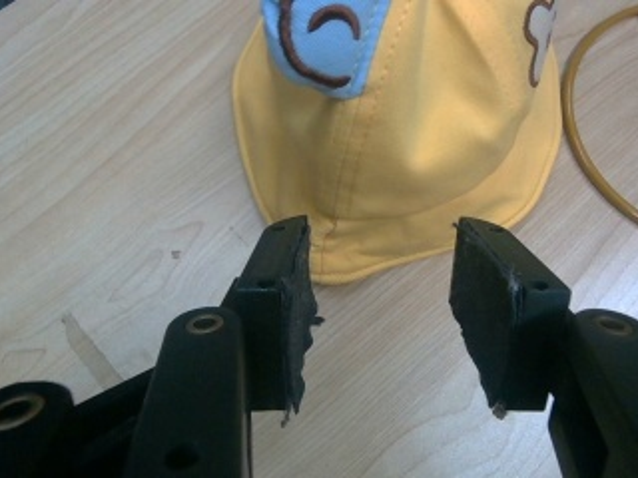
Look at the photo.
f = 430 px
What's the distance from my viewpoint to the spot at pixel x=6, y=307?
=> ~23.0 cm.
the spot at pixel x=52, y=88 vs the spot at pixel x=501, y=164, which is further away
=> The spot at pixel x=52, y=88.
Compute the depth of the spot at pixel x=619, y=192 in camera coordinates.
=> ~22.5 cm.
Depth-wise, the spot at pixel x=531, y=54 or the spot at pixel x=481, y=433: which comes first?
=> The spot at pixel x=531, y=54.
